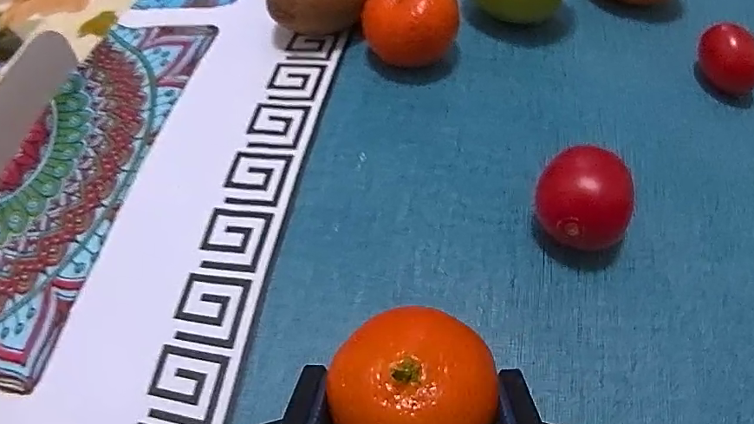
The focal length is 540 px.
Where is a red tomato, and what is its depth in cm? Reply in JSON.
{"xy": [583, 198], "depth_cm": 14.2}
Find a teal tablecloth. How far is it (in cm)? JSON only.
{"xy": [719, 322], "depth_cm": 14.5}
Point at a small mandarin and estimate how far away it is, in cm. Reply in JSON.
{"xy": [412, 388], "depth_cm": 9.7}
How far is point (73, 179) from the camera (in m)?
0.177
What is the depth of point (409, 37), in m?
0.186
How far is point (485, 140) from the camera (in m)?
0.184
